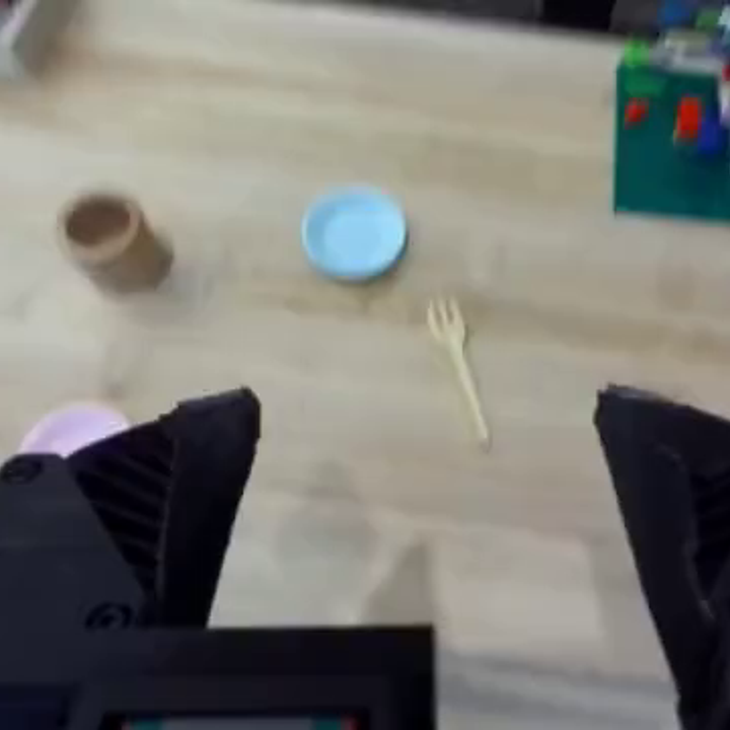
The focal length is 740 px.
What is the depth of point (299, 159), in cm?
60.6
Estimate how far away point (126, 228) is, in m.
0.535
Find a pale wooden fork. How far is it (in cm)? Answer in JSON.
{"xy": [447, 325], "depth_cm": 54.2}
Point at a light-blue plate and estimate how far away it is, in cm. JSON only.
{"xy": [353, 226], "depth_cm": 57.5}
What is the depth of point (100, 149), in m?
0.605
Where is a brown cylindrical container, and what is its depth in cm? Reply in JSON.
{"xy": [118, 252], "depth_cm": 50.4}
